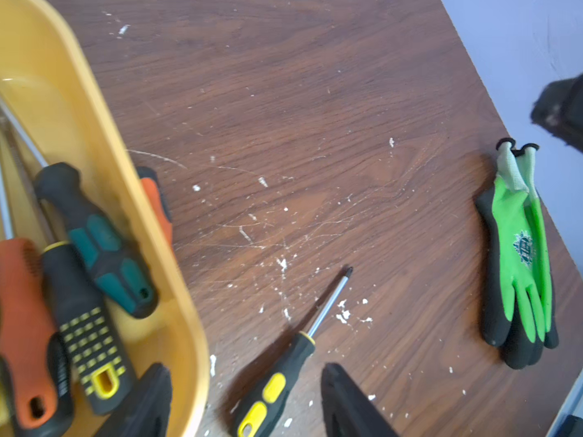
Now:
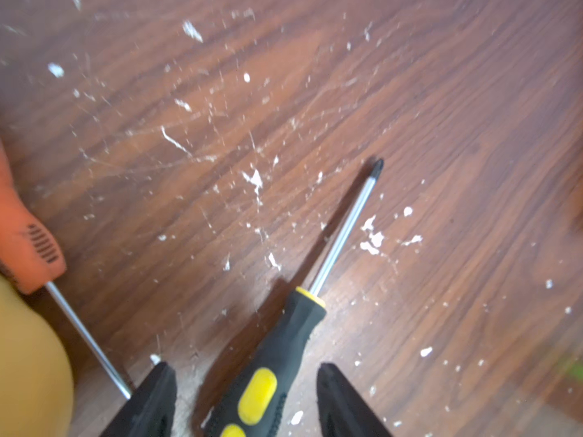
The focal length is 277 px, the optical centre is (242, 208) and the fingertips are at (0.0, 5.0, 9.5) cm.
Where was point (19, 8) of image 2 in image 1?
[186, 156]
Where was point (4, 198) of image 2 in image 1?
[171, 247]
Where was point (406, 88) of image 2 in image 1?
[367, 230]
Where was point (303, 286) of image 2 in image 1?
[303, 331]
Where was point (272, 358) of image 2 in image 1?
[283, 369]
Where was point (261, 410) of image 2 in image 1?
[275, 396]
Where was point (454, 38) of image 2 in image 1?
[395, 209]
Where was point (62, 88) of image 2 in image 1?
[197, 197]
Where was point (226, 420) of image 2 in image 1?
[254, 399]
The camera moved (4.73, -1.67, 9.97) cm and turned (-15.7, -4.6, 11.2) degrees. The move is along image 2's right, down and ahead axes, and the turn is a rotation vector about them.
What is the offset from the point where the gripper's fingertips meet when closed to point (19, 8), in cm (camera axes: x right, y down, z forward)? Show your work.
In image 1: (186, 156)
Lens distortion: small
Corrected for the turn = (186, 156) rotated by (15.7, 4.6, -11.2) degrees = (187, 84)
Parallax in x = 187 - 19 = 168 px
Pixels from centre = 187 - 242 = -55 px
Depth = (focal length · move right - pixels from centre · move ahead) / parallax = (277 · 4.73 - (-55) · 9.97) / 168 = (1310.21 - (-548.35)) / 168 = 1858.56 / 168 = 11.1 cm
Right of the camera ≈ -8.9 cm
Down from the camera ≈ -7.6 cm
From the fingertips = (right, down, depth) - fingertips = (-8.9, -7.6, 11.1) - (0.0, 5.0, 9.5) = (-8.9, -12.6, 1.6) cm
Is that point where the fingertips would close? no
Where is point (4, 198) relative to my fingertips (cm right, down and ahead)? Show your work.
In image 1: (171, 247)
Lens distortion: small
Corrected for the turn = (171, 247) rotated by (15.7, 4.6, -11.2) degrees = (196, 182)
Parallax in x = 196 - 4 = 192 px
Pixels from centre = 196 - 242 = -46 px
Depth = (focal length · move right - pixels from centre · move ahead) / parallax = (277 · 4.73 - (-46) · 9.97) / 192 = (1310.21 - (-458.62)) / 192 = 1768.83 / 192 = 9.2 cm
Right of the camera = (x - centre x) · depth / focal length = (4 - 242) · 9.2 / 277 = -7.9 cm
Down from the camera = (y - centre y) · depth / focal length = (198 - 208) · 9.2 / 277 = -0.3 cm
From the fingertips = (right, down, depth) - fingertips = (-7.9, -0.3, 9.2) - (0.0, 5.0, 9.5) = (-7.9, -5.3, -0.3) cm
Is that point where the fingertips would close? no
